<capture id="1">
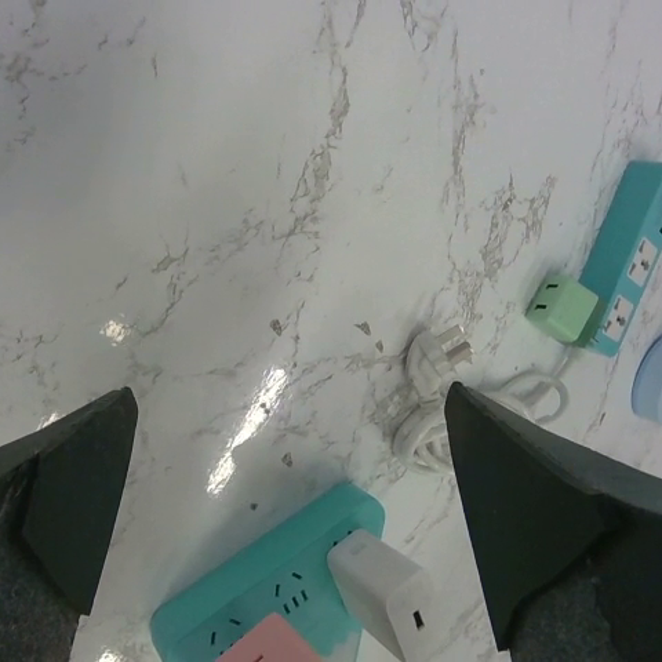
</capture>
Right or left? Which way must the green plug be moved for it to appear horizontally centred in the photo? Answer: left
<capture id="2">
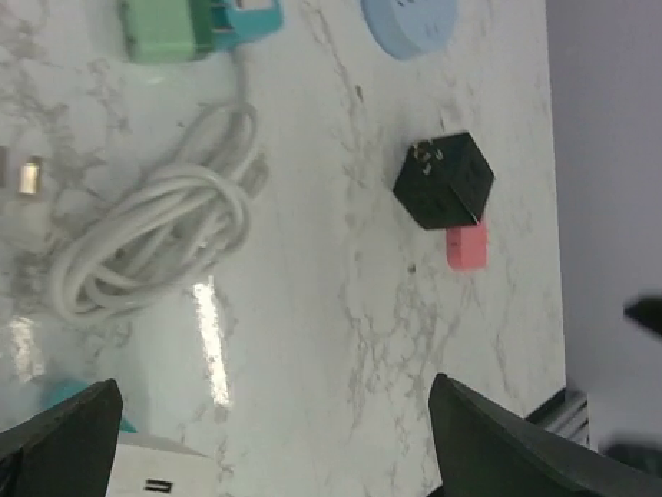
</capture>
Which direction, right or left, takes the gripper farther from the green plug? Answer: right
